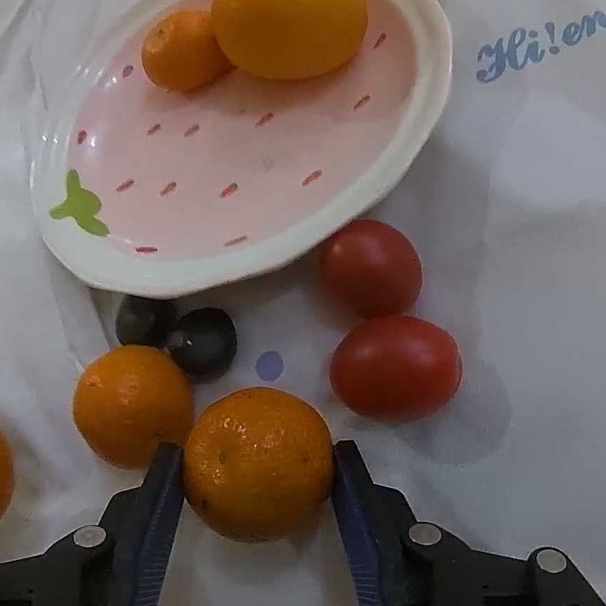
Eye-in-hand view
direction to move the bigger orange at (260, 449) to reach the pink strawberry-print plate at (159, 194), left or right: left
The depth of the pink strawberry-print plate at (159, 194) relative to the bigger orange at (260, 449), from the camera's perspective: farther.
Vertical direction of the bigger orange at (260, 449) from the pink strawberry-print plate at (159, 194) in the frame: down
